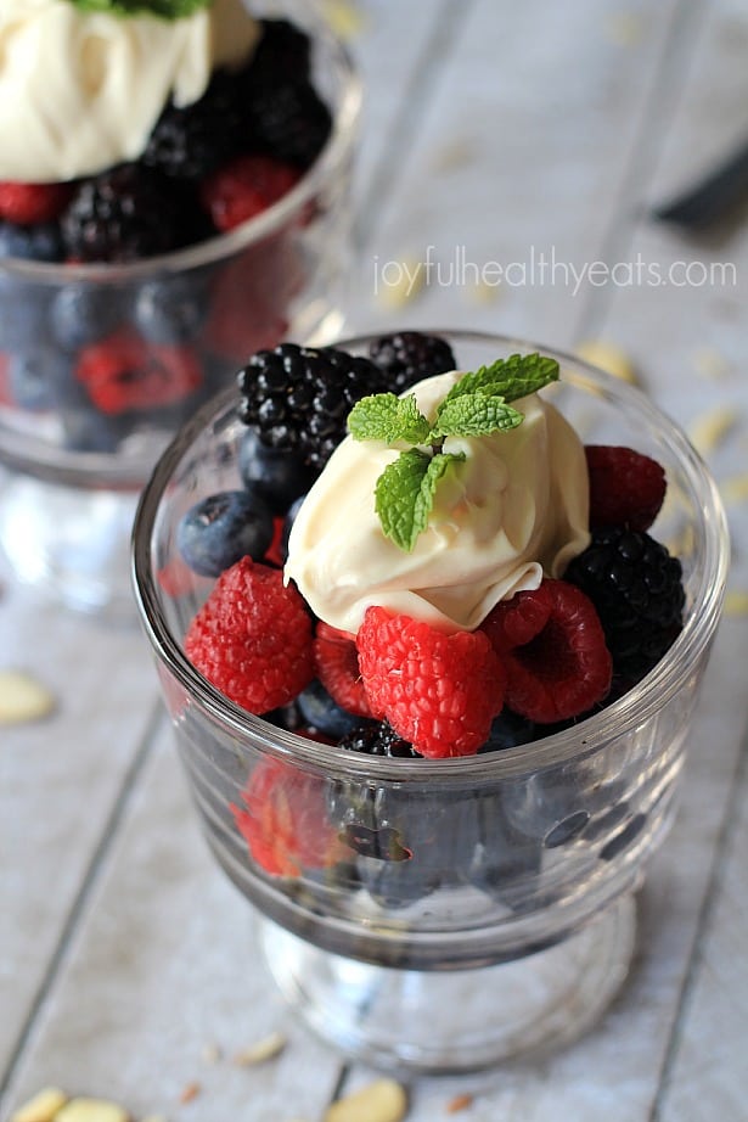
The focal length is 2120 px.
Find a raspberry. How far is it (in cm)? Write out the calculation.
Position in the image: (253, 638)
Opposite edges: (237, 561), (268, 710)
Apparent size = sqrt((268 - 237)**2 + (710 - 561)**2) = 152 px
Real size ~ 2.3 cm
Distance from the camera = focal length * real size / apparent size = 2120 * 2.3 / 152 = 32.1 cm
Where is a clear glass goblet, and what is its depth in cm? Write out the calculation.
Position in the image: (444, 841)
Opposite edges: (414, 1066), (493, 342)
Apparent size = sqrt((493 - 414)**2 + (1066 - 342)**2) = 728 px
Real size ~ 11.9 cm
Distance from the camera = focal length * real size / apparent size = 2120 * 11.9 / 728 = 34.7 cm
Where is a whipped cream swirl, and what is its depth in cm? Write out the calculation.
Position in the image: (462, 529)
Opposite edges: (287, 578), (586, 473)
Apparent size = sqrt((586 - 287)**2 + (578 - 473)**2) = 317 px
Real size ~ 4.9 cm
Distance from the camera = focal length * real size / apparent size = 2120 * 4.9 / 317 = 32.8 cm
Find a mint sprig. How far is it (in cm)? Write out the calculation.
Position in the image: (450, 420)
Opposite edges: (375, 495), (538, 354)
Apparent size = sqrt((538 - 375)**2 + (495 - 354)**2) = 216 px
Real size ~ 3.3 cm
Distance from the camera = focal length * real size / apparent size = 2120 * 3.3 / 216 = 32.4 cm
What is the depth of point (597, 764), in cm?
32.1
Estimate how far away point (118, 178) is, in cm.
41.5
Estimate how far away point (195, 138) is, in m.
0.418
